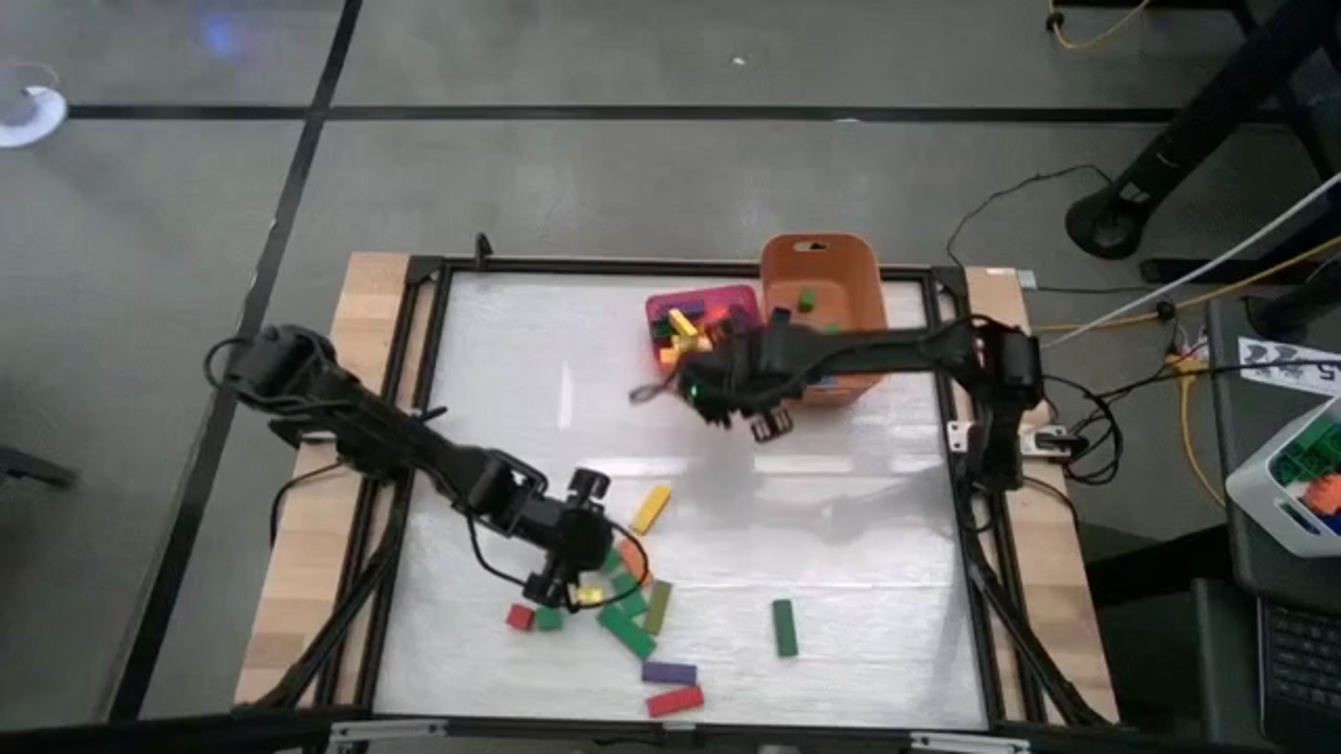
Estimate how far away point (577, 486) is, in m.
0.886
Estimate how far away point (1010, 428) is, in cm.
81.6
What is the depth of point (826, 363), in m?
0.722
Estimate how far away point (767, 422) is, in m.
0.913
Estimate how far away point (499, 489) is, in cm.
73.7
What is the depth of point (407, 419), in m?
0.698
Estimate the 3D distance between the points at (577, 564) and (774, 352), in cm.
38.0
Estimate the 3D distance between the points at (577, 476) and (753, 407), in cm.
26.1
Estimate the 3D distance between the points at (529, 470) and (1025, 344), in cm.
55.7
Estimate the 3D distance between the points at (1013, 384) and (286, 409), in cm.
74.4
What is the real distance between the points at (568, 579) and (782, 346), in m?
0.407
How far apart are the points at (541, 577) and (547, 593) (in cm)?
2.5
